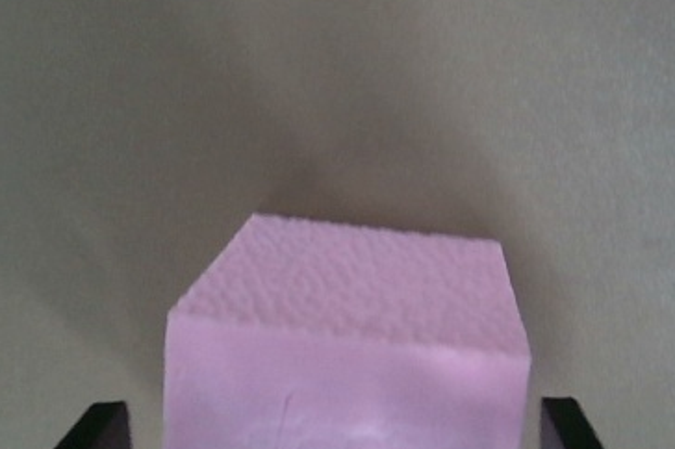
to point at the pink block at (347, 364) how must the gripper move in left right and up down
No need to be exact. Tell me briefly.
Jog 0 centimeters to the right and 3 centimeters up.

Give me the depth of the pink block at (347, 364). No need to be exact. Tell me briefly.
11 centimeters from the camera.

